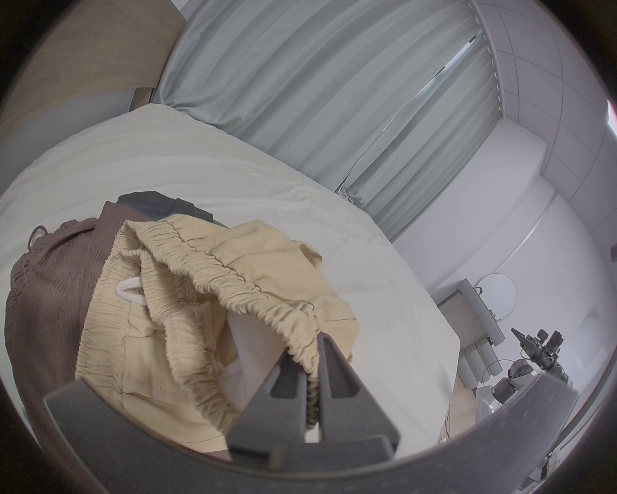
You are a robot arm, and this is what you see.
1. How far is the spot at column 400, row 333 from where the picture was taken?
0.424 metres
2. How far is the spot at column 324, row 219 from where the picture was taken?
0.675 metres
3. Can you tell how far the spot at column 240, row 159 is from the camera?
0.595 metres
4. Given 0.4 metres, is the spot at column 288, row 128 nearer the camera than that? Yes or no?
No
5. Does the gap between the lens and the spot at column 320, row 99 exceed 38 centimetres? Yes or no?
Yes
